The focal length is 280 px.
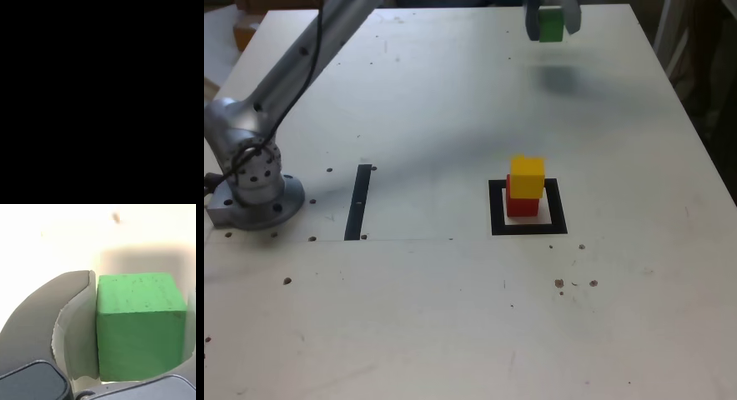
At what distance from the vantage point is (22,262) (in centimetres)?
21.7

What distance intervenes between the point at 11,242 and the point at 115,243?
3.14 inches

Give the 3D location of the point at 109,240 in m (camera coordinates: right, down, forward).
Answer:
(0.008, -0.047, 0.209)

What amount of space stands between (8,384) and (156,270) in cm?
17.0

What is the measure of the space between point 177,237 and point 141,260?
3.1cm

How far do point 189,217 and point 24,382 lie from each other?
17.8 cm

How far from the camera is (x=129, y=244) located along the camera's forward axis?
211 millimetres

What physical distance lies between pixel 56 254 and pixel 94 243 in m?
0.031

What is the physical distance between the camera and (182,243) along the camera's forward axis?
0.210 m

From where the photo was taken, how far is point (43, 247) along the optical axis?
0.212 metres

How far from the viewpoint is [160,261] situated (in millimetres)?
216

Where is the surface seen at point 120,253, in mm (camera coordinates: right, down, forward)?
(18, -37, 213)

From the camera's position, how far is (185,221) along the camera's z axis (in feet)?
0.666

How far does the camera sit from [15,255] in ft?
0.703

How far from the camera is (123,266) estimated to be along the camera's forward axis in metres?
0.217

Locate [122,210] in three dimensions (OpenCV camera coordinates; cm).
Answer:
(1.8, -6.7, 20.0)

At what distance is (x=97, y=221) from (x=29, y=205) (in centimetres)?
5.1

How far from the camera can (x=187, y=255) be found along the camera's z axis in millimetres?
214
